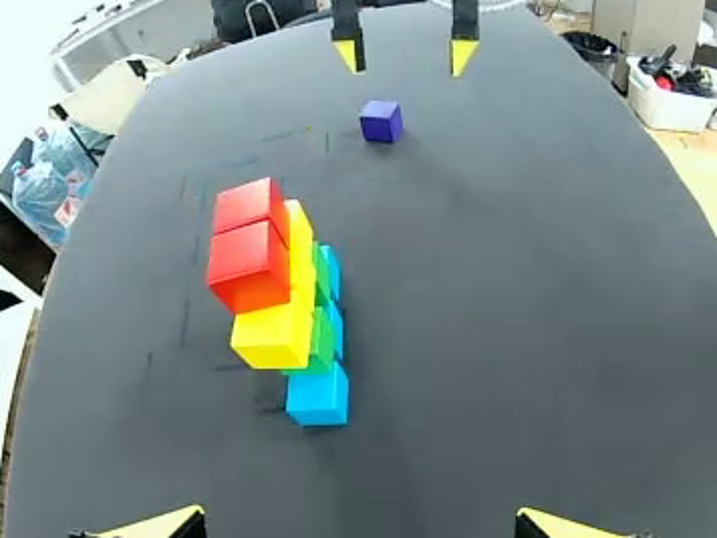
The z-distance from the camera to point (x=434, y=17) is six hundred three millimetres.
The z-distance from the camera to point (x=220, y=125) is five hundred millimetres.
The z-distance from the camera to point (x=133, y=129) is five hundred seventy-nine millimetres.
The z-distance from the camera to point (x=413, y=526) is two hundred four millimetres.
The z-distance from the camera to point (x=341, y=291) is three hundred nine millimetres.
